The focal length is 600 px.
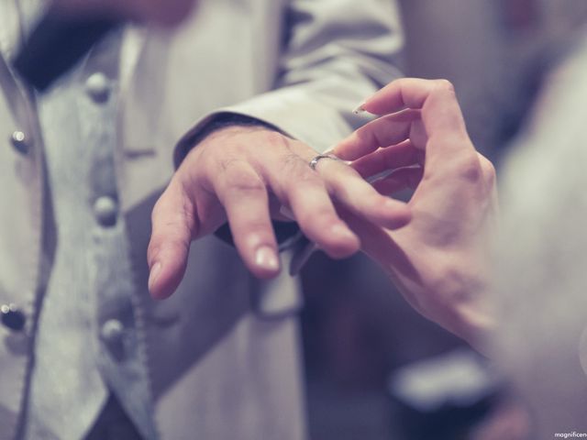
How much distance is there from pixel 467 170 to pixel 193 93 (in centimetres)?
31

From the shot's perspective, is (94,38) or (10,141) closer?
(94,38)

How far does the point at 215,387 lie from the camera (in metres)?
0.63

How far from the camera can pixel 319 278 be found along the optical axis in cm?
185

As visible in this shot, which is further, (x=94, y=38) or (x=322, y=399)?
(x=322, y=399)

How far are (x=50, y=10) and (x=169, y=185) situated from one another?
129mm

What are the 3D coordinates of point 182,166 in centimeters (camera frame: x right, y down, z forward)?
(-8, -4, 42)

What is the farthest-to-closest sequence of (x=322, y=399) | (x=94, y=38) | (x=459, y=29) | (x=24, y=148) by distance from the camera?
(x=322, y=399)
(x=459, y=29)
(x=24, y=148)
(x=94, y=38)

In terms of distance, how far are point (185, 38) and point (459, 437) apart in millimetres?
1168

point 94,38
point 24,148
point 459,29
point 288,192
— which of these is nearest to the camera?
point 288,192

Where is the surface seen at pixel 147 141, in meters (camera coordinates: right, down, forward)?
(-0.13, -0.07, 0.54)

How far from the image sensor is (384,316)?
1804 millimetres

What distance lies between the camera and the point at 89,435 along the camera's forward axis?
52cm

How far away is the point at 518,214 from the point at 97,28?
1.01 ft

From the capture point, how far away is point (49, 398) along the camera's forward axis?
0.53 m

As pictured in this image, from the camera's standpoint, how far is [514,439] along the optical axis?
673mm

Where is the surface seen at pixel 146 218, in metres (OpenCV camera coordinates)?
(-0.12, 0.00, 0.49)

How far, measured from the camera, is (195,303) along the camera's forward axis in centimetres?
59

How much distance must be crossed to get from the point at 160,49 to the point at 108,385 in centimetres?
30

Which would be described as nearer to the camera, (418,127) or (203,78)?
(418,127)

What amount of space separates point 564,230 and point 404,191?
0.57 ft

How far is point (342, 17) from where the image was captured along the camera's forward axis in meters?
0.60

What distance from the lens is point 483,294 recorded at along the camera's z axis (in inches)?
12.8
